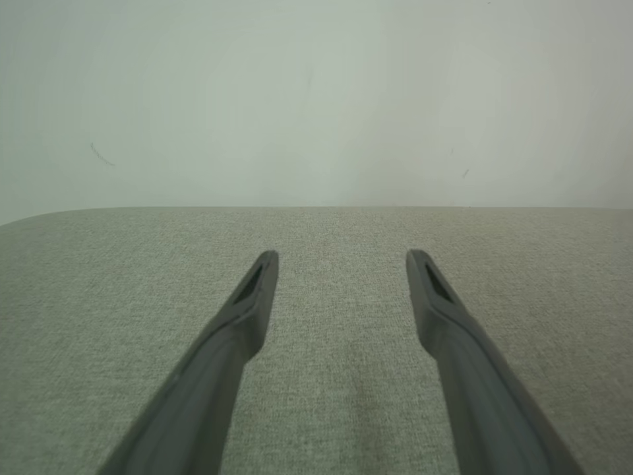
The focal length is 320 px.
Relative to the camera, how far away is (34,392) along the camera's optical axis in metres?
0.145

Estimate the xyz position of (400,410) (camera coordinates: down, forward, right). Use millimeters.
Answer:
(75, 132, 37)

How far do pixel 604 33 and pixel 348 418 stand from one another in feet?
2.015

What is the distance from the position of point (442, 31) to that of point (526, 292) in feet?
1.266

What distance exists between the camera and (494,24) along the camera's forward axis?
41.5 cm

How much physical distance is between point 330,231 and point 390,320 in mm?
122

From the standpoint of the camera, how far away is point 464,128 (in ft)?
1.551

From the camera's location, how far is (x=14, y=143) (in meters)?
0.475

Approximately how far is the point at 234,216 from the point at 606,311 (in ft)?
1.017

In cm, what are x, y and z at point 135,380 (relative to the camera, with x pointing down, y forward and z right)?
(6.8, 14.9, -8.5)

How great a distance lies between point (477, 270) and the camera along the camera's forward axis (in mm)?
222

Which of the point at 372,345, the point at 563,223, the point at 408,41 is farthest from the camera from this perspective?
the point at 408,41

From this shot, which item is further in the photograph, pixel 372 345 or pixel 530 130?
pixel 530 130

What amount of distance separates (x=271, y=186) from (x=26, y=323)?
1.181 feet

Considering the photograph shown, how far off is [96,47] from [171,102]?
0.109 meters

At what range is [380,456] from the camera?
117mm

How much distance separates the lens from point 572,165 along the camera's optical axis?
495 mm

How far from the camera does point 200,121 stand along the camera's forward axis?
46.7 cm

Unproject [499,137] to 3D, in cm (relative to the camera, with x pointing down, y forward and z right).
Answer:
(-15.7, 47.7, 28.5)

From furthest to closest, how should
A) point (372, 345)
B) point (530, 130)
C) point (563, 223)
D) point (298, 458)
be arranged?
1. point (530, 130)
2. point (563, 223)
3. point (372, 345)
4. point (298, 458)

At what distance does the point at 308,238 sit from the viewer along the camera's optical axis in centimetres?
27.1

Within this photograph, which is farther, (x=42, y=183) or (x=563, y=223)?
(x=42, y=183)

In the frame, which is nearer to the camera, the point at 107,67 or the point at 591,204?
the point at 107,67
